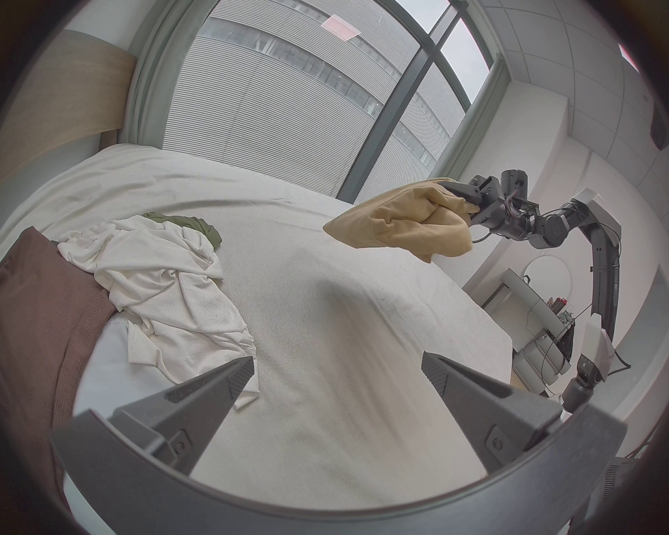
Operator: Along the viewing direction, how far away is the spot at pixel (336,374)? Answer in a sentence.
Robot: That's 23.4 centimeters.
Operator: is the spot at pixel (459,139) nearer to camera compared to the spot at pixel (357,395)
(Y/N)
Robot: N
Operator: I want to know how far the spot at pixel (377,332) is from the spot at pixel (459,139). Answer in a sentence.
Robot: It's about 202.4 centimeters.
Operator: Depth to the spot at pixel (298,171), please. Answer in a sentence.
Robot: The depth is 119.2 centimeters.
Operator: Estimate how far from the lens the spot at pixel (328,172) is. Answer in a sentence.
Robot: Its depth is about 130.7 centimeters.
